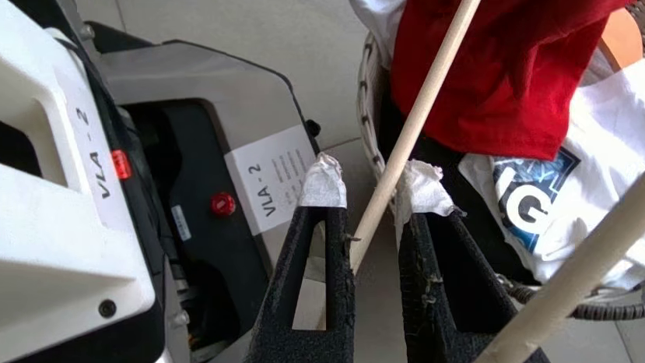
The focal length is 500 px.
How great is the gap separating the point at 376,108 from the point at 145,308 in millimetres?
312

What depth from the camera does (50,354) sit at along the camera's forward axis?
0.303m

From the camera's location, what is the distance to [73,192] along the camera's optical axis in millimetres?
266

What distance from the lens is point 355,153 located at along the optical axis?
83.5cm

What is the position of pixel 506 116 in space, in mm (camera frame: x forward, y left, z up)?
(465, -171, 60)

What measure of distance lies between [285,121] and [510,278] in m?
0.300

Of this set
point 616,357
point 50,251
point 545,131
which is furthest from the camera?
point 616,357

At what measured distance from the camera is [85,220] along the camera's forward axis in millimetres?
268

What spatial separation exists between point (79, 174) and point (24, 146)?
78 mm

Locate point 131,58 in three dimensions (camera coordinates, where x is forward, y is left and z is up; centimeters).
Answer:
(63.5, 23.8, 15.3)

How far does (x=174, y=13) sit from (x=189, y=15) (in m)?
0.028

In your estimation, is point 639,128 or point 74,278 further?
point 639,128

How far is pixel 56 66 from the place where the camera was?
1.004 ft

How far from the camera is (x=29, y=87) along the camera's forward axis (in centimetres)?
27.5

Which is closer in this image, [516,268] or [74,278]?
[74,278]

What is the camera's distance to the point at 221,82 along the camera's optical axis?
0.598 meters

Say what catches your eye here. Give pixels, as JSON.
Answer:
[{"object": "hanger", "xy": [436, 83]}]

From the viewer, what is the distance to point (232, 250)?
0.575 metres
